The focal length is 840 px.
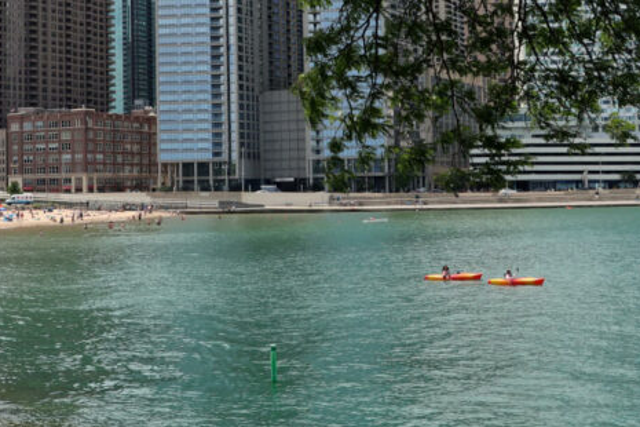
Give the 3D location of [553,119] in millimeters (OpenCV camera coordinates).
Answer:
(2344, -989, 8977)

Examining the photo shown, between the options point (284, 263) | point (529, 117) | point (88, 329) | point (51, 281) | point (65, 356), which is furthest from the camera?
point (284, 263)

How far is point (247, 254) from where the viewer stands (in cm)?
7722

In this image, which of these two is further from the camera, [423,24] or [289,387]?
[289,387]

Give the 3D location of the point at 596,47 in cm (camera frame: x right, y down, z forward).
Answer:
(287, -177, 924)

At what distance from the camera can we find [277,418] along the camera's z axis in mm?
22195

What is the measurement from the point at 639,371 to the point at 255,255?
49.4m

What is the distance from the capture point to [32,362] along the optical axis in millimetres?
28588

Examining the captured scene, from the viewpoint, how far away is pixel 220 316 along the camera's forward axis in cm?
3962

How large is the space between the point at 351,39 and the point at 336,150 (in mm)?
1663

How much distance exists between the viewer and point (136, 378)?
1041 inches

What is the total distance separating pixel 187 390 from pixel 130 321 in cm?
1367

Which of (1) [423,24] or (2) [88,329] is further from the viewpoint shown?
(2) [88,329]

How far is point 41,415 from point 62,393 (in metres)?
2.36

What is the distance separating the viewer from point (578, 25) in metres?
8.84

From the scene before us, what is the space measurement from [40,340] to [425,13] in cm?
2712

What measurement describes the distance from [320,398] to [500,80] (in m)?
16.2

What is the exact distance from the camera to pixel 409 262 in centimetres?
6725

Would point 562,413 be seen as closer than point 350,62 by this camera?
No

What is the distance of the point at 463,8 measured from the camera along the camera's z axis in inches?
372

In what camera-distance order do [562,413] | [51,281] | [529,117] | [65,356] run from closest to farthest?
[529,117], [562,413], [65,356], [51,281]

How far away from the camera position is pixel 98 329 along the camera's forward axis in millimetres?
35576

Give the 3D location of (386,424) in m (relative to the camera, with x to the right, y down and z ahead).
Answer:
(1.50, 5.08, 21.69)
